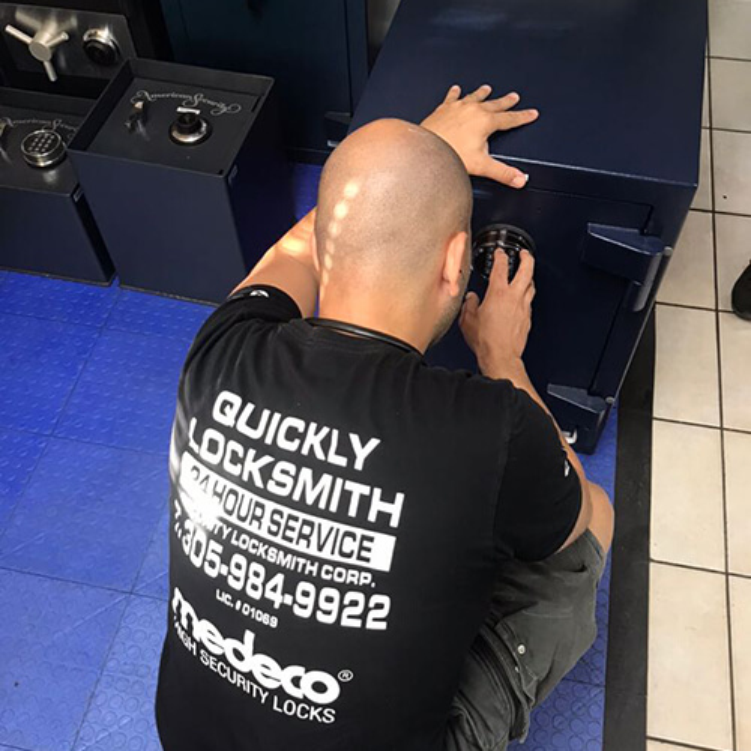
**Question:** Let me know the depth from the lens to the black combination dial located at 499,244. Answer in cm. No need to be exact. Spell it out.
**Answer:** one hundred sixty-six centimetres

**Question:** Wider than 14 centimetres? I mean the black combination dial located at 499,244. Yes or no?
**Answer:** no

